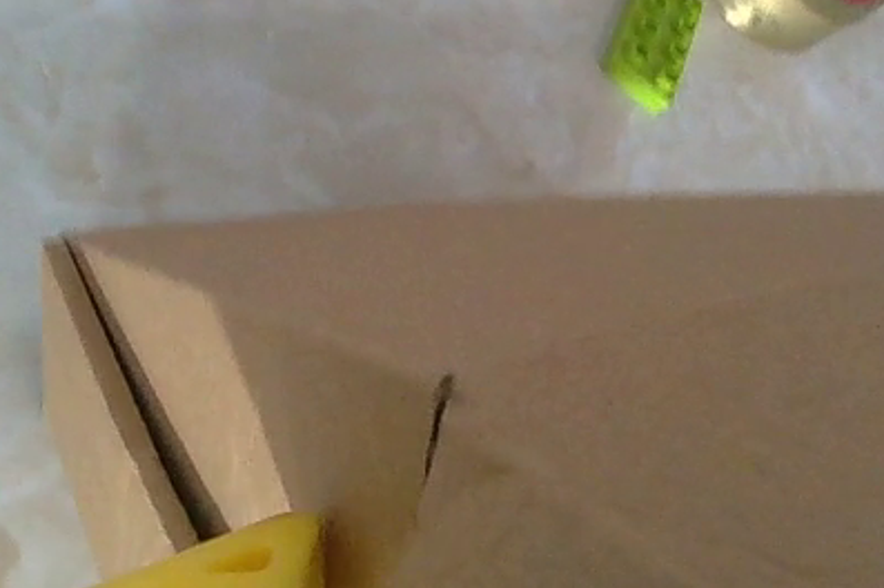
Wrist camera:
If the photo were mistakenly rotated 180 degrees and then flipped top-to-bottom, which side of centre would the small lime green brick located at x=657, y=23 be on, left or right?
left
Someone who gets it right says the small lime green brick located at x=657, y=23 is on which side of the gripper in the camera view, left or right?
right
